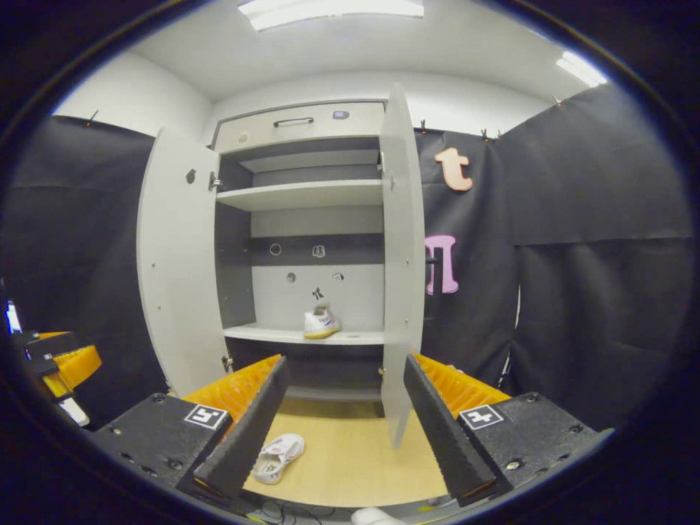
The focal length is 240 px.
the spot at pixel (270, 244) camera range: 816 millimetres
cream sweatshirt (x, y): Can't see any cream sweatshirt
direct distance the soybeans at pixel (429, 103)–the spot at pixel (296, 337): Not in this picture
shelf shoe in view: Yes
